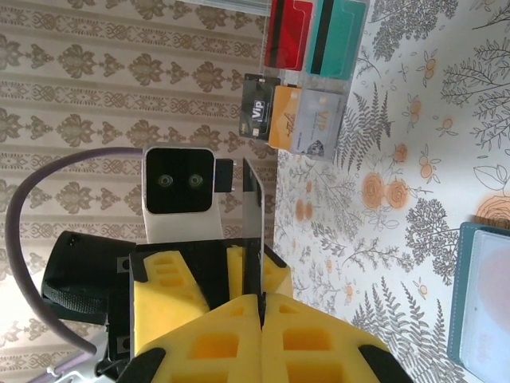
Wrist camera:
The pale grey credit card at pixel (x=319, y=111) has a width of 6 cm.
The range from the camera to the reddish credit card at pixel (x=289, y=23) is 41 cm.
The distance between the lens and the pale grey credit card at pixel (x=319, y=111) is 42 cm.
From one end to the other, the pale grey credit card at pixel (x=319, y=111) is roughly 9 cm.
